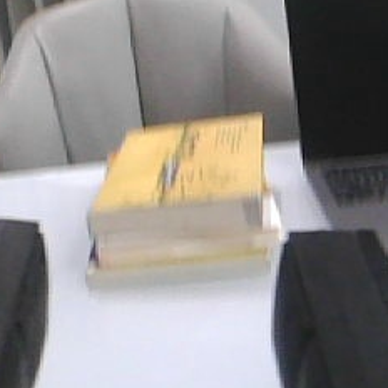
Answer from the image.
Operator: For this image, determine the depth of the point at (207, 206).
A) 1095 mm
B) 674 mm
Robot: B
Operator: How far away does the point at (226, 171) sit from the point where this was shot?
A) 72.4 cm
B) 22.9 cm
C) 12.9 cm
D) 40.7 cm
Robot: A
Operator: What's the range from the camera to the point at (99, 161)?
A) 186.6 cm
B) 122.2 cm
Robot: B
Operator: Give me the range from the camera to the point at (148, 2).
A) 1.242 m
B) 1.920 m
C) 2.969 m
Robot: A
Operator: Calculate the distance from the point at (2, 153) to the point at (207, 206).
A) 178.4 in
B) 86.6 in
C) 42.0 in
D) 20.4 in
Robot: D
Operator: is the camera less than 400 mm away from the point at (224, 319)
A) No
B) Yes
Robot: A
